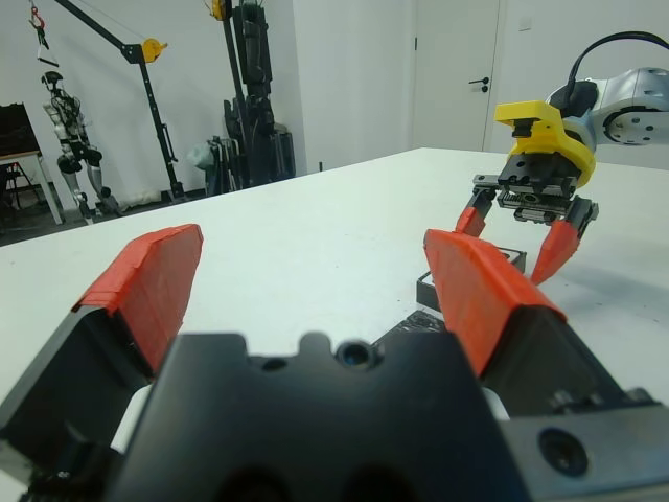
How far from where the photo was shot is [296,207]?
0.555m

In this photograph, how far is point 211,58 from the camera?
278.3 cm

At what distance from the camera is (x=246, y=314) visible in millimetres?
283

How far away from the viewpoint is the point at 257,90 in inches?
67.37

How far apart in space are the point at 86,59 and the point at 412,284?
10.387 ft

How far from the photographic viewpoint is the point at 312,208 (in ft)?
1.783

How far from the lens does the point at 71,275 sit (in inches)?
14.40

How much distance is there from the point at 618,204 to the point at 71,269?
795 millimetres

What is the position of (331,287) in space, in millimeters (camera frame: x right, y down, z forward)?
(17, 24, 314)

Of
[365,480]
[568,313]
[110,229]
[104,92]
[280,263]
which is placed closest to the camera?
[365,480]

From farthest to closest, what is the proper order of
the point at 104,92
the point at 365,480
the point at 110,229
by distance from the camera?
the point at 104,92 → the point at 110,229 → the point at 365,480

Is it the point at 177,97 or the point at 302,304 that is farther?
the point at 177,97

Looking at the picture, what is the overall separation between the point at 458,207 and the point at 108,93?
302.3 centimetres

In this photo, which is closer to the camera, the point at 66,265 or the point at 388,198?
the point at 66,265

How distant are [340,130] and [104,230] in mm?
2744

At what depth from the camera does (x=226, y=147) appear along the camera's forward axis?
2.839 meters

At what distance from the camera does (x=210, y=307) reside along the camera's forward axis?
29.3 centimetres

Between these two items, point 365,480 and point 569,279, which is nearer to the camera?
point 365,480

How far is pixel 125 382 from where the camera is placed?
0.083 meters

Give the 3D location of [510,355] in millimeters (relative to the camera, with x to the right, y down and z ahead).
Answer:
(49, 23, 79)

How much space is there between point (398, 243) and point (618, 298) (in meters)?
0.212

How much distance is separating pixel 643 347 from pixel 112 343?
317 mm

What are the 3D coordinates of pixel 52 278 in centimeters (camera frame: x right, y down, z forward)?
(-30.4, 1.8, 36.3)
